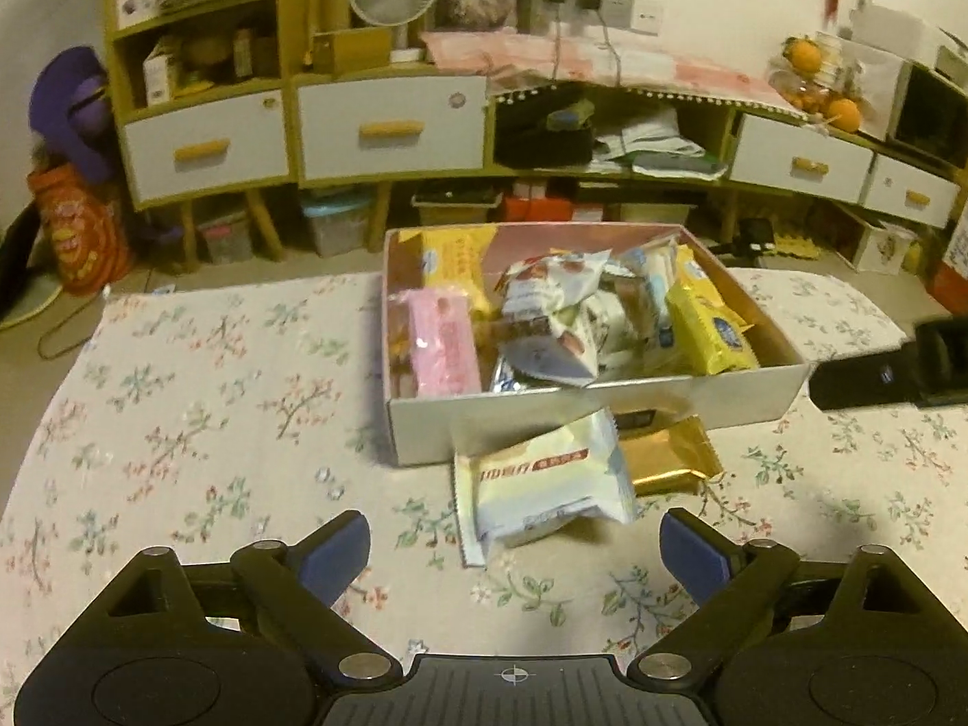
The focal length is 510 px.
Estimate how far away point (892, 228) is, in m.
1.19
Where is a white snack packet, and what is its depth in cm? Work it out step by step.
Position in the image: (513, 496)
Edge pixels: (457, 513), (625, 463)
Size in the image = sqrt((625 - 457)^2 + (513 - 463)^2) = 175 px
True size: about 8.7 cm
Depth = focal length * true size / size in the image = 510 * 8.7 / 175 = 25.4 cm
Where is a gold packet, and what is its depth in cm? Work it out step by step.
Position in the image: (673, 459)
Edge pixels: (662, 429), (683, 492)
Size in the image = sqrt((683 - 662)^2 + (492 - 429)^2) = 66 px
True size: about 3.6 cm
Depth = focal length * true size / size in the image = 510 * 3.6 / 66 = 27.8 cm
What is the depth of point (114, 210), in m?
0.88
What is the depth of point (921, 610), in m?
0.06
